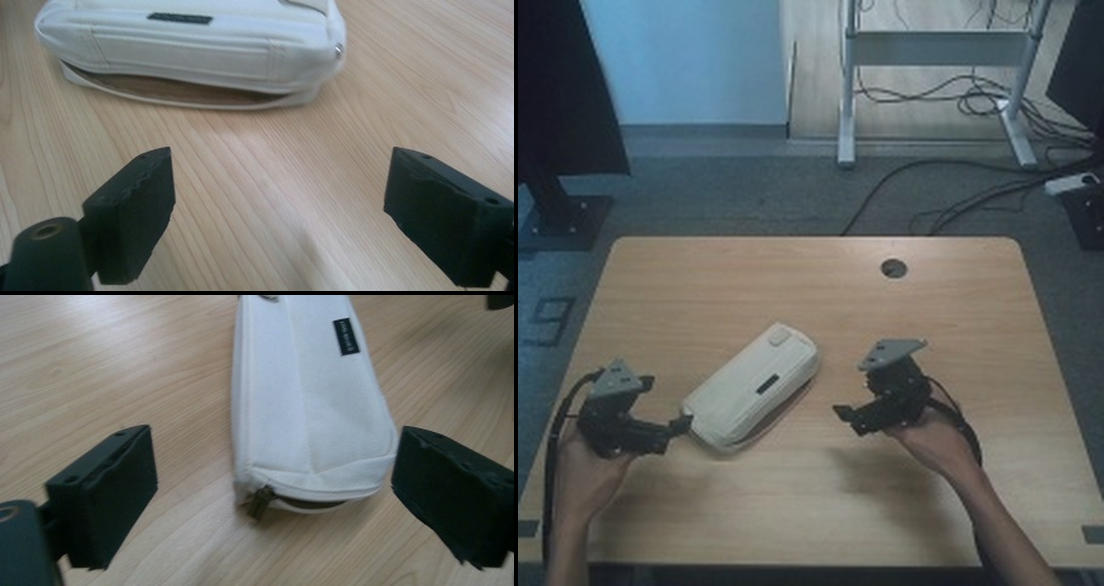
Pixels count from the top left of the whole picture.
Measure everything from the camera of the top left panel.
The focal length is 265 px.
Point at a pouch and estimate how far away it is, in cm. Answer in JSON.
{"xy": [194, 41], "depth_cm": 16.7}
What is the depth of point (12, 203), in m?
0.16
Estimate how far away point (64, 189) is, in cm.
16.8
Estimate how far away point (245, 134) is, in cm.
19.1
